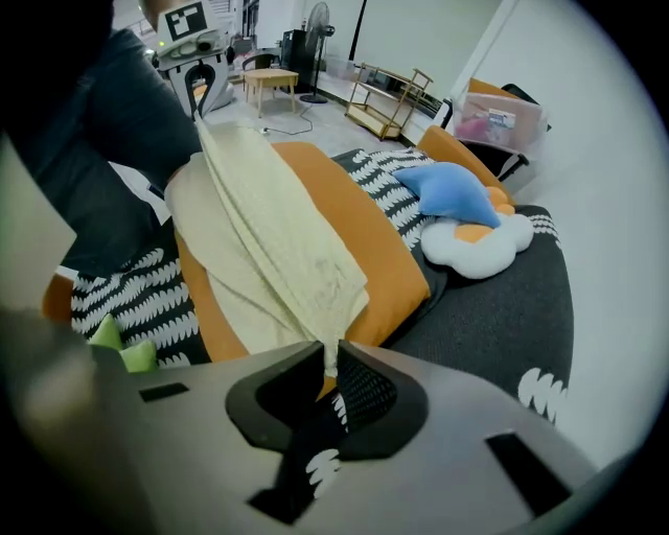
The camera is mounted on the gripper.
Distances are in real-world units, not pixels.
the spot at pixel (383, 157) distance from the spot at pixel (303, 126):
127.8 centimeters.
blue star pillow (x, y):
(450, 193)
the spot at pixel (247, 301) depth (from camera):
14.6 centimeters.
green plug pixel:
No green plug visible.
